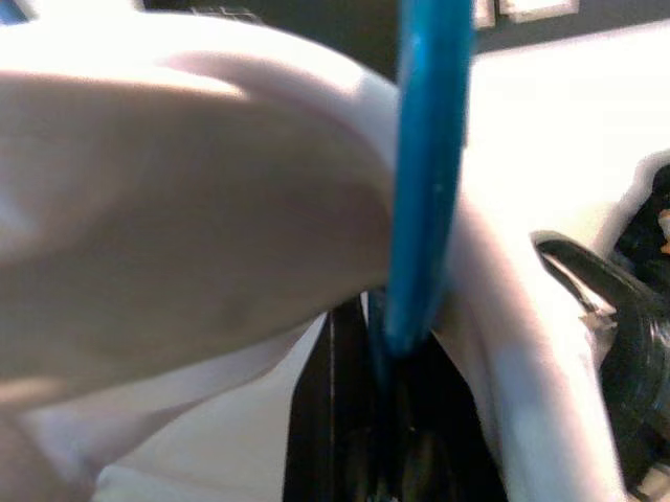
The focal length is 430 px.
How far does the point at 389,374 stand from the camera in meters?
0.069

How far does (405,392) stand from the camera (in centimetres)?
6.8

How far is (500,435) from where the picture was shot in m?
0.061

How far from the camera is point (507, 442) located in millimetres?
60

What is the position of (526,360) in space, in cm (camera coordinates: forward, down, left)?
(6.0, 1.7, -2.7)

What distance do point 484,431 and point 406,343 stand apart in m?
0.017

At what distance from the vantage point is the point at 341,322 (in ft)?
0.243

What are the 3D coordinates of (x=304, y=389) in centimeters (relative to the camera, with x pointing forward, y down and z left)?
(7.0, 2.5, 0.5)

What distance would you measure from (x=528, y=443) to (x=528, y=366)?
1.1 centimetres

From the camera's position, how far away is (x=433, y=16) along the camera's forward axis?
61 millimetres

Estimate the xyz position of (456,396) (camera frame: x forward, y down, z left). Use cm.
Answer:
(6.7, 2.5, -1.9)

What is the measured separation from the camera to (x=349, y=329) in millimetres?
73

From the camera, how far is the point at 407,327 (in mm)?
68

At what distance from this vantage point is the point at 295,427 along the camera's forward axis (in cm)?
6.7
